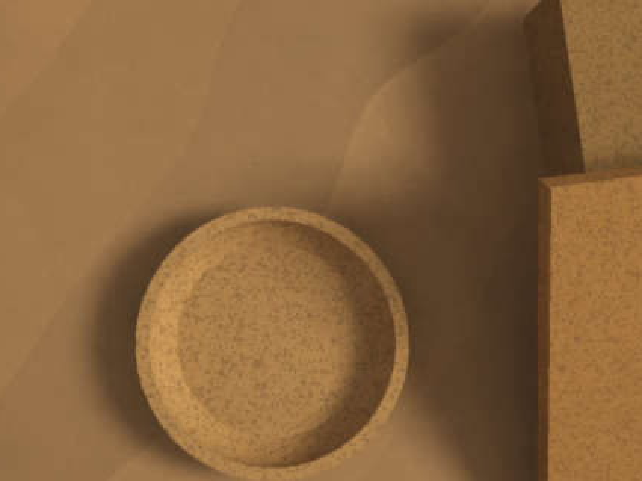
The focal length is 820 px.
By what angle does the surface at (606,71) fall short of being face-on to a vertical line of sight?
0 degrees

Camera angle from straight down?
4 degrees

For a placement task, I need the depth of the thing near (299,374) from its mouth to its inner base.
1.0 centimetres

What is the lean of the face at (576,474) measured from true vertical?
66 degrees

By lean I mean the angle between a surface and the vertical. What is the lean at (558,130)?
0 degrees

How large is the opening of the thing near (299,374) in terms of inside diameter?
7.4 centimetres

